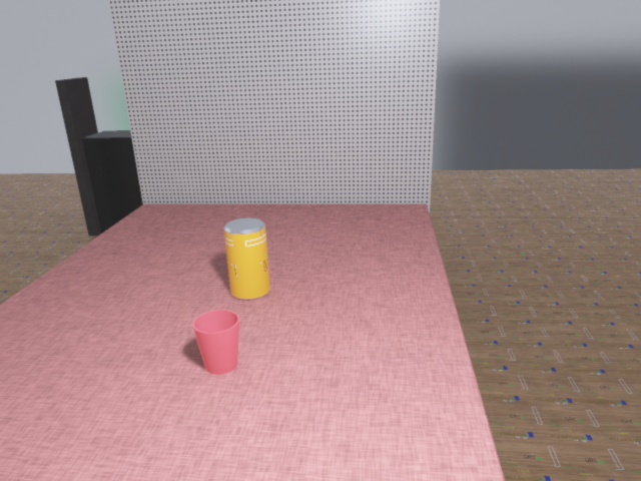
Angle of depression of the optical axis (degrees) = 22 degrees
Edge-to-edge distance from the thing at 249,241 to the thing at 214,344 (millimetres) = 143 mm
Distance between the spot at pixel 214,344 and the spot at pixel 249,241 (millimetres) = 210 mm
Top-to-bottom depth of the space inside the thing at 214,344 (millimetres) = 57 mm
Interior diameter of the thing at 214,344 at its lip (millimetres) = 54 mm
